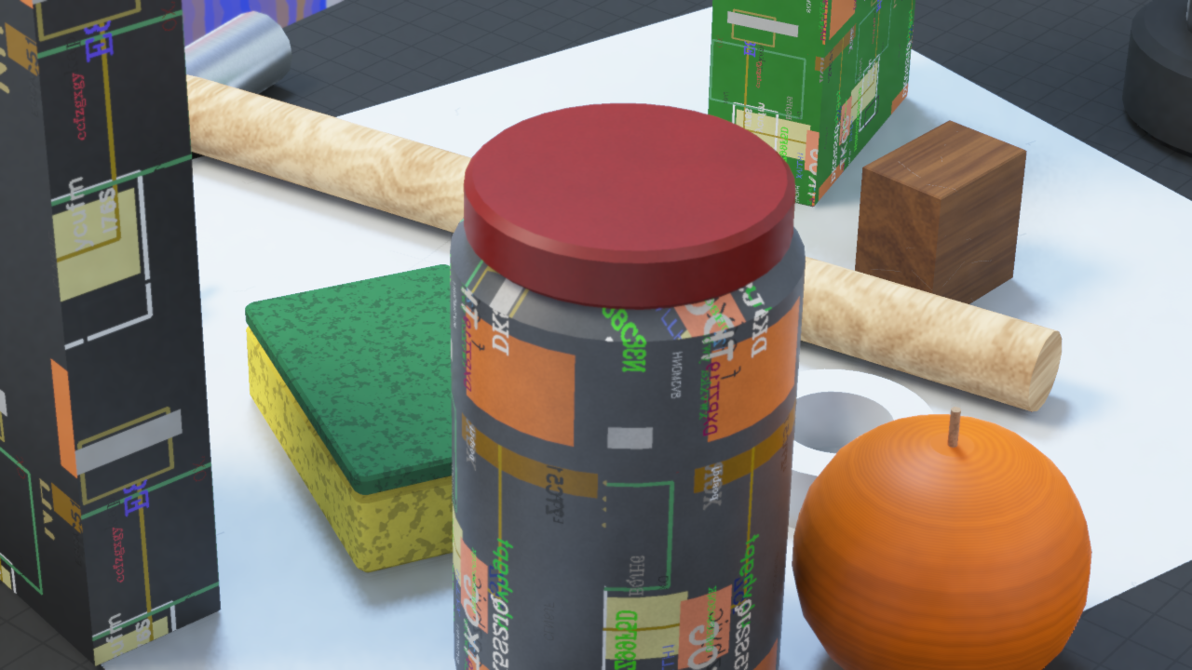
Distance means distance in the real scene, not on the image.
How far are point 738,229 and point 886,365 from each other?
0.743 feet

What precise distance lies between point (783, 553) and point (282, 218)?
292 millimetres

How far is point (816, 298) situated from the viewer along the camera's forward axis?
83.4cm

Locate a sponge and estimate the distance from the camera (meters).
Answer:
(364, 407), 0.758 meters

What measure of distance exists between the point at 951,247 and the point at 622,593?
0.796 ft

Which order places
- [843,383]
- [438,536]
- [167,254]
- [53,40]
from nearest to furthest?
[53,40]
[167,254]
[438,536]
[843,383]

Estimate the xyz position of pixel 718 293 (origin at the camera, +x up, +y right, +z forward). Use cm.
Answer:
(0.9, 2.7, 61.7)

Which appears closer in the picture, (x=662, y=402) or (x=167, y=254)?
(x=662, y=402)

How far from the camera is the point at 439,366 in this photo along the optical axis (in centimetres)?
77.7

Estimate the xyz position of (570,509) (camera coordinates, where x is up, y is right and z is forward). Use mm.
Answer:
(-40, -6, 639)

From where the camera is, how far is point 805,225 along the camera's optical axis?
0.916 m

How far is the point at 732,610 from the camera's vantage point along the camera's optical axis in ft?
2.176

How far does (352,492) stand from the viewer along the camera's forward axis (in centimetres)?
73.6

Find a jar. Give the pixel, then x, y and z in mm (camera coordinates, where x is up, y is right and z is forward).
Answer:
(623, 393), at (-13, 6, 620)

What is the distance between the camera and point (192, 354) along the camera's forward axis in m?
0.687

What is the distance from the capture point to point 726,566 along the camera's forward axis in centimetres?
65.5

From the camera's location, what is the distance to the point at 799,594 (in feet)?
2.275

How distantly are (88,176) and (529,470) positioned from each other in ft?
0.401

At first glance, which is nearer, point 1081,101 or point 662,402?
point 662,402
